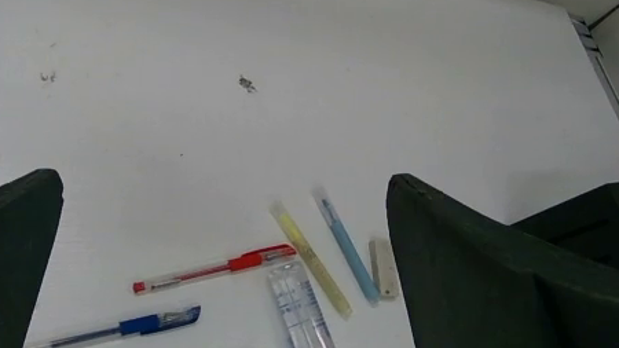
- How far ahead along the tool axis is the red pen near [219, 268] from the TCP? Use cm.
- The red pen near [219, 268]: 11.0cm.
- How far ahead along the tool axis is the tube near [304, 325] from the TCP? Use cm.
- The tube near [304, 325]: 7.0cm.
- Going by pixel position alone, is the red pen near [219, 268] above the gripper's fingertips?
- No.
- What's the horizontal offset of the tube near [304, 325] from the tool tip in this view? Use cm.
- About 5.8cm to the right.
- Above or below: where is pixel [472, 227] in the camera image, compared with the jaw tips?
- Pixel [472, 227] appears below the jaw tips in the camera image.
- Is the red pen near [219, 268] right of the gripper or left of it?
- That's left.
